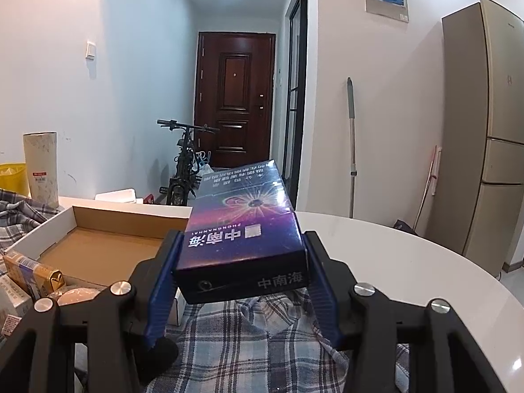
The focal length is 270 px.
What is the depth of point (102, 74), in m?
1.42
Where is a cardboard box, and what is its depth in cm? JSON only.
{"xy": [95, 246], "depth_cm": 36.1}
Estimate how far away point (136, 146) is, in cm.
207.0
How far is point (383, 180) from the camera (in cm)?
152.2
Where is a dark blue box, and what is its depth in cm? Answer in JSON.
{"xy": [243, 246], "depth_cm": 9.5}
